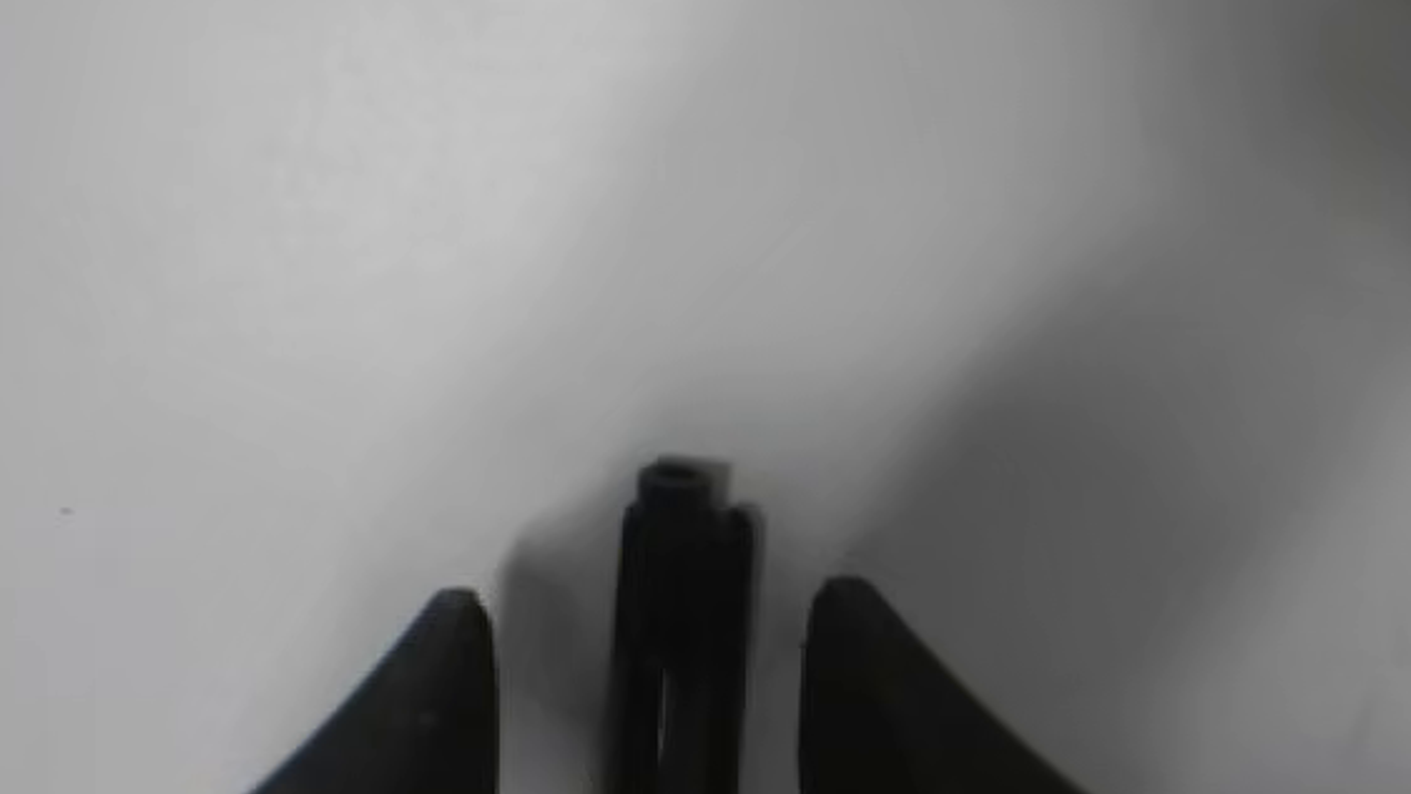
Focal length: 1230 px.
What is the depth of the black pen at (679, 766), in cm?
12.8
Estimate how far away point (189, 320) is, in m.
0.121
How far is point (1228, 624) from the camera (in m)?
0.123
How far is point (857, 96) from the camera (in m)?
0.111
